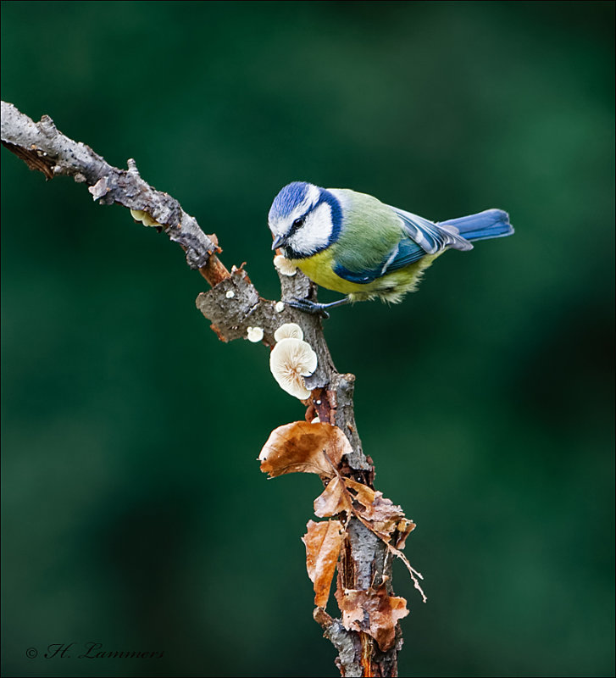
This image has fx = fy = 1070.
Input: Checking: how far is the blue tit from my camera right now? Round it.
Output: 52 cm.
Input: Give me the range from the camera to the small white mushroom near (292,365). Round it.
Output: 43 cm.
Input: Estimate the extra distance from the camera to point (363,250) compared with point (361,519). Round it.
Output: 10 cm.
Input: Could you estimate how far point (291,369) is from the camera? Round it.
Output: 43 cm.
Input: What's the camera's distance to point (347,529)? Round it.
Output: 42 cm.
Input: How far do you reckon the blue tit near (366,241) is from the small white mushroom near (292,365)? Round it.
Output: 11 cm.
Input: Distance of point (361,519) relative to point (363,250)? Round it.
Output: 15 cm.
Input: So how far is point (291,369) from point (347,529)? Round it.
Output: 7 cm.
